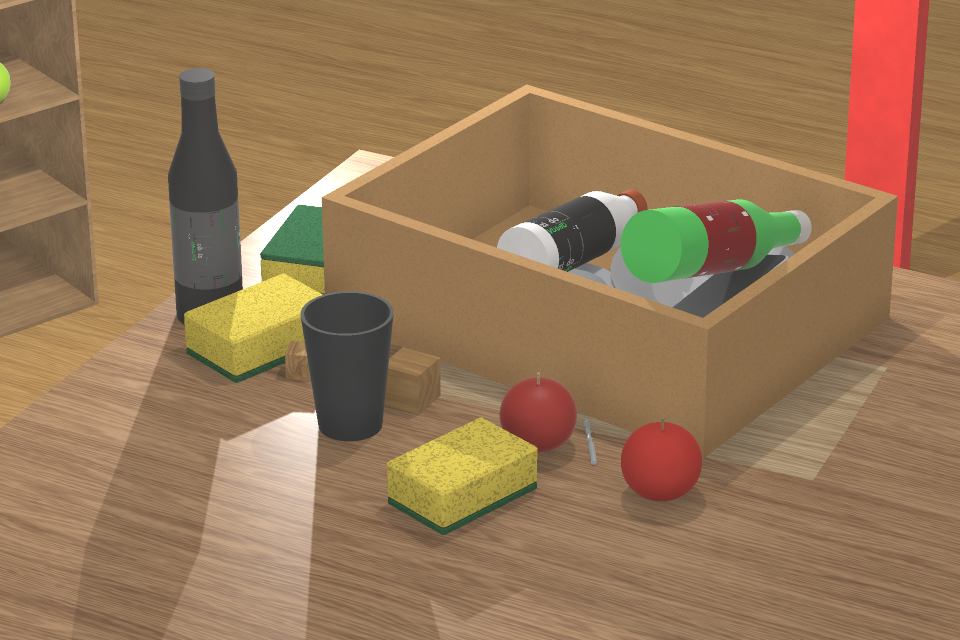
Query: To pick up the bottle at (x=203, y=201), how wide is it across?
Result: 6cm
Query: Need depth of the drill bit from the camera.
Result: 237cm
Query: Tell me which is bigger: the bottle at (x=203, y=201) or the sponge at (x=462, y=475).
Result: the bottle
